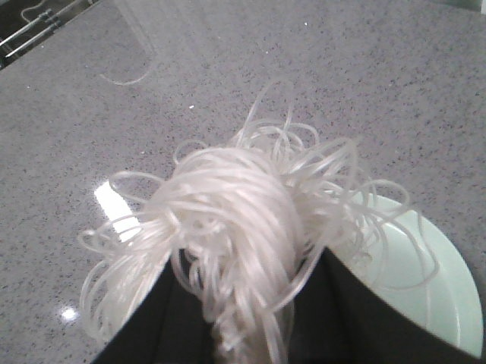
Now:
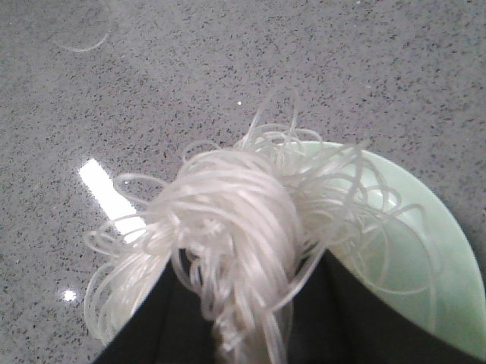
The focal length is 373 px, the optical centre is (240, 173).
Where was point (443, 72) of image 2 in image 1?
[455, 146]
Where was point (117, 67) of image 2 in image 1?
[186, 114]
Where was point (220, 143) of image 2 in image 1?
hidden
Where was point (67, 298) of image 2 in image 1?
hidden
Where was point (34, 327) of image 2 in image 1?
hidden
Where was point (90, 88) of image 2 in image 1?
[163, 129]
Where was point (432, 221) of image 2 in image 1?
[444, 258]
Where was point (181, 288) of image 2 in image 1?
on the gripper
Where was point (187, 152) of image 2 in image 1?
hidden
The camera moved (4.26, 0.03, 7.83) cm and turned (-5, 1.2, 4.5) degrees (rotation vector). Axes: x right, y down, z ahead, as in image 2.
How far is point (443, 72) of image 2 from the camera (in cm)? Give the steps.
In image 1: (455, 146)
Lens distortion: small
Corrected for the turn = (455, 146) rotated by (5, -1.2, -4.5) degrees = (443, 97)
Disparity in y = 97 - 72 = 25 px
Pixels from centre = 97 - 173 = -76 px
Depth = (focal length × move down - pixels from centre × move ahead) / disparity = (373 × 0.03 - (-76) × 7.83) / 25 = (11.19 - (-595.08)) / 25 = 606.27 / 25 = 24.3 cm
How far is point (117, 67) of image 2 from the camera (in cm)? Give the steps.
In image 1: (186, 114)
Lens distortion: small
Corrected for the turn = (186, 114) rotated by (5, -1.2, -4.5) degrees = (171, 85)
Disparity in x = 171 - 117 = 54 px
Pixels from centre = 171 - 240 = -69 px
Depth = (focal length × move right - pixels from centre × move ahead) / disparity = (373 × 4.26 - (-69) × 7.83) / 54 = (1588.98 - (-540.27)) / 54 = 2129.25 / 54 = 39.4 cm
